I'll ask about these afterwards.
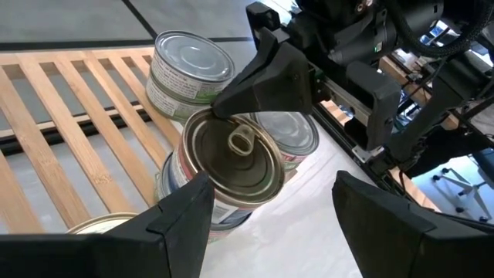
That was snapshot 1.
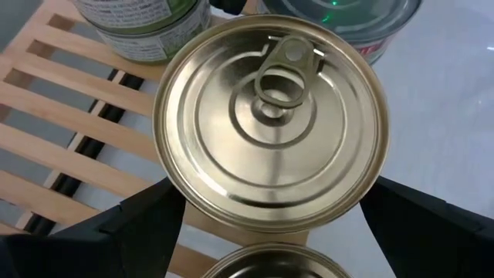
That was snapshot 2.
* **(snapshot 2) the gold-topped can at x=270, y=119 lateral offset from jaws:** Left by 0.2 cm
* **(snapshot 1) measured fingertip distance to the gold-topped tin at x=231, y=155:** 8.0 cm
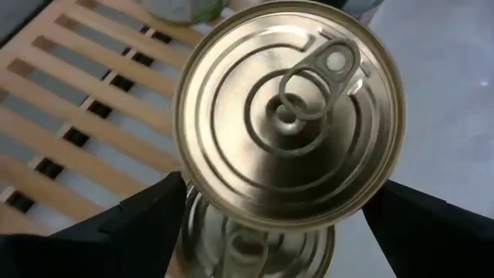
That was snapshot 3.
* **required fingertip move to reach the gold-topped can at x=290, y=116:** Right by 0.6 cm; up by 3.1 cm; back by 0.1 cm
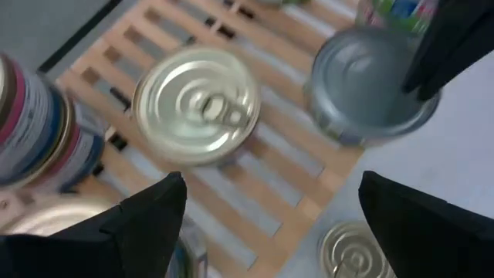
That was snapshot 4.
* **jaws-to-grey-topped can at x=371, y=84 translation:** Right by 7.0 cm; up by 3.5 cm; forward by 6.9 cm
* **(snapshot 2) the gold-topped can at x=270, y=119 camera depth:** 9.7 cm
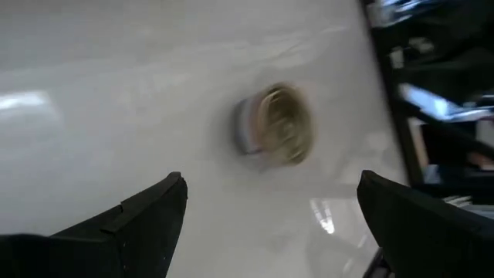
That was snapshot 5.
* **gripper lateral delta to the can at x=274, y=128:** Right by 1.7 cm
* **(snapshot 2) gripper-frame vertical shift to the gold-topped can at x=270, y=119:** Up by 3.0 cm
